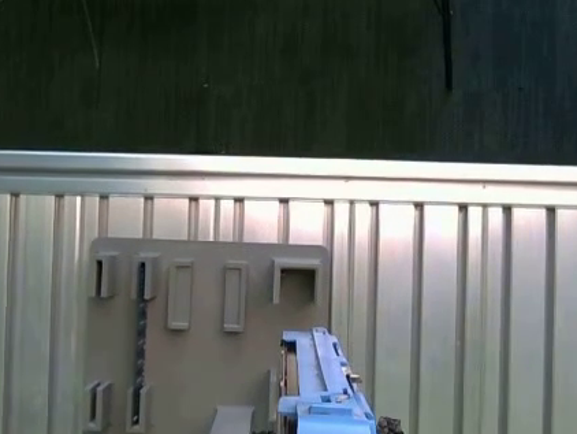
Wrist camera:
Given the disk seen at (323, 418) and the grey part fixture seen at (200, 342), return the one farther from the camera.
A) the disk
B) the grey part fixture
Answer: B
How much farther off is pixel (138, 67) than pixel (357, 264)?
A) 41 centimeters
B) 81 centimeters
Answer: B
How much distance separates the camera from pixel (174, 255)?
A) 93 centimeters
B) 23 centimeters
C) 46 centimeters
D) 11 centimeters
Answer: C
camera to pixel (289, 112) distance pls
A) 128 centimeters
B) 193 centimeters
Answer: A
